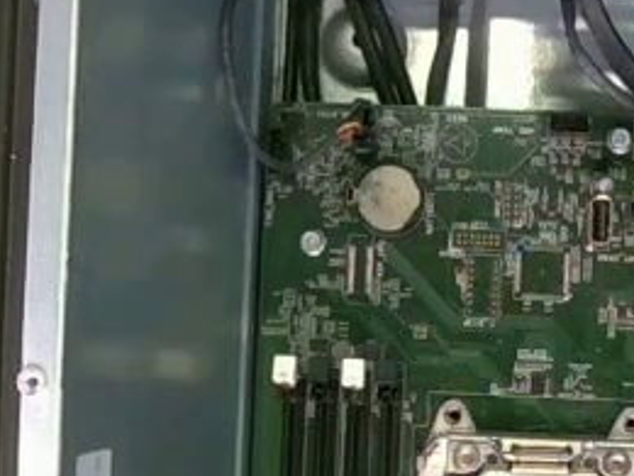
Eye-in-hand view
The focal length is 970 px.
> In three-dimensional space, how far apart are the point at x=8, y=350 and the point at x=391, y=169? Reply in plain English.
The point at x=8, y=350 and the point at x=391, y=169 are 16.1 cm apart.
> Find the distance between the point at x=488, y=15 and the point at x=62, y=69. Reply in plain English.
The vector from the point at x=488, y=15 to the point at x=62, y=69 has a length of 18.9 cm.
> I'd like the distance from the camera to the point at x=391, y=169. Reply in plain English.
Looking through the camera, the point at x=391, y=169 is about 30.3 cm away.
> Pick the nearer of the point at x=8, y=350 and the point at x=432, y=291. Reply in plain English.
Of the two, the point at x=8, y=350 and the point at x=432, y=291, the one nearest the camera is the point at x=8, y=350.
> Give the 3D distance separating the point at x=149, y=340 and the point at x=432, y=291. Reply in plain English.
Going straight from the point at x=149, y=340 to the point at x=432, y=291 covers 10.2 cm.
